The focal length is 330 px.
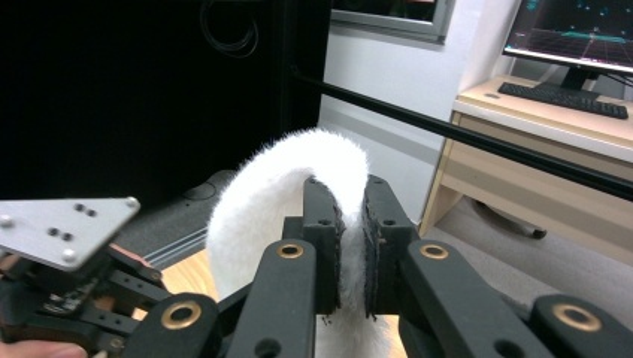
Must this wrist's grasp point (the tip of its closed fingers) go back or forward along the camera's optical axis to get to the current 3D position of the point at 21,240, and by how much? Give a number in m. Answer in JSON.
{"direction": "forward", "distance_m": 0.048}

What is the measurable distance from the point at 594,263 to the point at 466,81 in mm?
1115

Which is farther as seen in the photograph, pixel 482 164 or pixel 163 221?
pixel 163 221

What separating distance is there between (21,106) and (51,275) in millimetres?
1191

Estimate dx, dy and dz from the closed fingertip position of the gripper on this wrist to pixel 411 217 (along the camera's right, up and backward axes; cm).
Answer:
(46.9, -18.6, -151.4)

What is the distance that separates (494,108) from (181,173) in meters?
1.435

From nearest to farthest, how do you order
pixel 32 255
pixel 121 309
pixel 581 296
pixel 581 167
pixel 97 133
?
pixel 32 255, pixel 121 309, pixel 581 167, pixel 97 133, pixel 581 296

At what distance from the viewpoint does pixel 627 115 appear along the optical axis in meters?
1.154

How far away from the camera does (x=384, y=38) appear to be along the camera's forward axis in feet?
4.394

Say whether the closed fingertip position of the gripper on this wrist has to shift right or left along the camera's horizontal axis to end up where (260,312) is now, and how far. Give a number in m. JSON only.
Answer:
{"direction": "left", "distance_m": 0.018}

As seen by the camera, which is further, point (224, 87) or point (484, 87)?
point (224, 87)

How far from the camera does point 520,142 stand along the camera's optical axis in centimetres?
117.8

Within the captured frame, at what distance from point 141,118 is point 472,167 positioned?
139.4 cm

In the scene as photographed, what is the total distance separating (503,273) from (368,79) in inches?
41.91

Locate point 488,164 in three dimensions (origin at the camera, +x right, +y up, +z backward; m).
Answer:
(0.696, 0.056, -1.301)

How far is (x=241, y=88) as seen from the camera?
1647mm

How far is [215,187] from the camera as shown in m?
1.914

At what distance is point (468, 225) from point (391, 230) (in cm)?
185.5

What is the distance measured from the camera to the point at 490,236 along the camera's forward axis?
166.4cm

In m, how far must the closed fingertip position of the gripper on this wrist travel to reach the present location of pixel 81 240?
0.154

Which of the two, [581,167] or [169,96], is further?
[169,96]

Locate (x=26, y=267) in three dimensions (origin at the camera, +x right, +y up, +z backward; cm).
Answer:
(-16.0, -4.9, -17.8)

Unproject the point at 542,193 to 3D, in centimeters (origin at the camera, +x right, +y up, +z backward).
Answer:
(84.6, -5.4, -120.2)

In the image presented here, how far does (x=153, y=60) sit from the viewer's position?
1262mm

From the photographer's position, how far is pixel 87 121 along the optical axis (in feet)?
3.917

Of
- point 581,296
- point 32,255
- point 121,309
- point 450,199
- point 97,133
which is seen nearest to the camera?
point 32,255

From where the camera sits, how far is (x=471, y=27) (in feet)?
3.668
